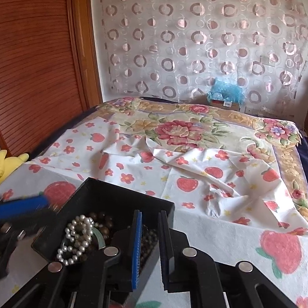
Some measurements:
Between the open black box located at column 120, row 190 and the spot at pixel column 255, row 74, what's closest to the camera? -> the open black box located at column 120, row 190
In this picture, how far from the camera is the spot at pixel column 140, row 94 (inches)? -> roughly 82.3 in
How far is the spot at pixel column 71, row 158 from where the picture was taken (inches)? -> roughly 29.9 in
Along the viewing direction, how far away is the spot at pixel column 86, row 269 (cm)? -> roughly 5.9 cm
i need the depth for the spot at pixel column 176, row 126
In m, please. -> roughly 1.073 m
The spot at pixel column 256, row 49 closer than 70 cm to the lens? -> no
